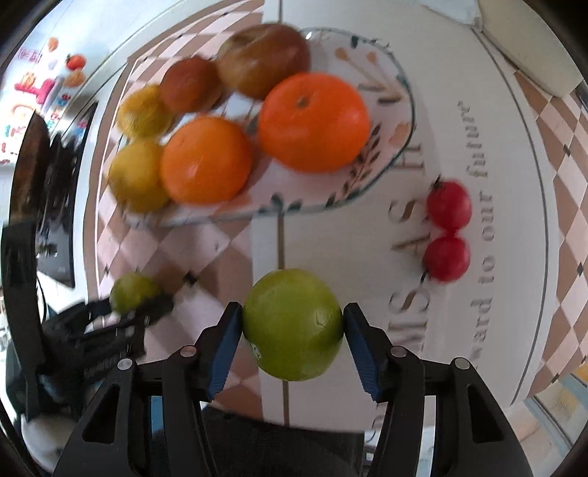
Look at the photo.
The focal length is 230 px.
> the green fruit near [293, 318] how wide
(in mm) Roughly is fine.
47 millimeters
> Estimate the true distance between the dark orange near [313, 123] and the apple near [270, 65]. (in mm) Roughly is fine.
52 millimeters
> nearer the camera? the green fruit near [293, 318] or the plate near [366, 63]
the green fruit
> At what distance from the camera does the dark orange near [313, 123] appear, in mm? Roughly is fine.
94 millimeters
